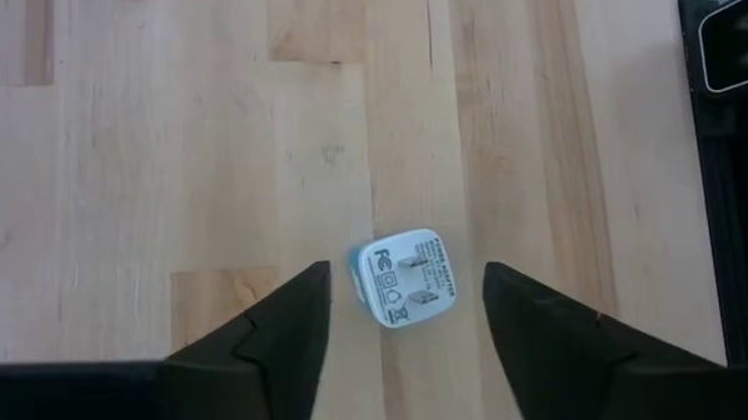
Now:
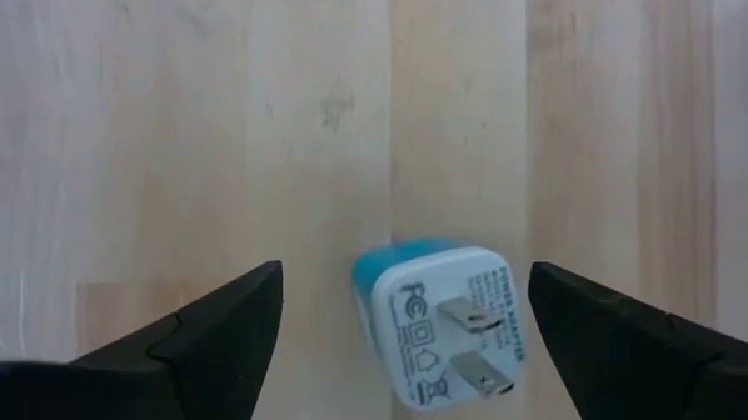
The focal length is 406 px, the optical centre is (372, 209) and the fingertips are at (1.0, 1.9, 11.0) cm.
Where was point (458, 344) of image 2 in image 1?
[412, 286]
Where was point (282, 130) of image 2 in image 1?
[297, 168]
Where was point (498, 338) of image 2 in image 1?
[437, 282]
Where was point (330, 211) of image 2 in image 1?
[331, 217]
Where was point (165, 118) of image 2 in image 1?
[224, 165]
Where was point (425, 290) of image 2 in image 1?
[389, 253]
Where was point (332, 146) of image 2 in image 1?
[330, 176]
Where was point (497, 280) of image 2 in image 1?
[433, 246]
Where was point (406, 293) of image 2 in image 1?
[377, 255]
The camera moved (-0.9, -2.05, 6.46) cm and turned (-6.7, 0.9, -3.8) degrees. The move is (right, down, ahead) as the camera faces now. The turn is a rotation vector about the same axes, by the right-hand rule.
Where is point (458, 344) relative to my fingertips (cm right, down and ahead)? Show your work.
Match in image 1: (412, 286)
Lens distortion: small
Corrected for the turn = (412, 286) rotated by (6.7, -0.9, 3.8) degrees = (401, 240)
Shift in y = 240 - 344 = -104 px
Pixels from centre = 240 - 209 = 31 px
Depth = (focal length * move down - pixels from centre * move ahead) / shift = (406 * (-2.05) - 31 * 6.46) / (-104) = (-832.3 - 200.26) / (-104) = -1032.56 / (-104) = 9.9 cm
Right of the camera = (x - centre x) * depth / focal length = (458 - 372) * 9.9 / 406 = 2.1 cm
Down from the camera = (y - centre y) * depth / focal length = (344 - 209) * 9.9 / 406 = 3.3 cm
Offset = (right, down, depth) - fingertips = (2.1, 3.3, 9.9) - (1.0, 1.9, 11.0) = (1.1, 1.4, -1.1) cm
Between the fingers? yes
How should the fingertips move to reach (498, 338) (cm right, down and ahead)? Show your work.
Match in image 1: (437, 282)
Lens distortion: small
Corrected for the turn = (437, 282) rotated by (6.7, -0.9, 3.8) degrees = (426, 238)
Shift in y = 238 - 338 = -100 px
Pixels from centre = 238 - 209 = 29 px
Depth = (focal length * move down - pixels from centre * move ahead) / shift = (406 * (-2.05) - 29 * 6.46) / (-100) = (-832.3 - 187.34) / (-100) = -1019.64 / (-100) = 10.2 cm
Right of the camera = (x - centre x) * depth / focal length = (498 - 372) * 10.2 / 406 = 3.2 cm
Down from the camera = (y - centre y) * depth / focal length = (338 - 209) * 10.2 / 406 = 3.2 cm
Offset = (right, down, depth) - fingertips = (3.2, 3.2, 10.2) - (1.0, 1.9, 11.0) = (2.2, 1.3, -0.8) cm
Between the fingers? maybe
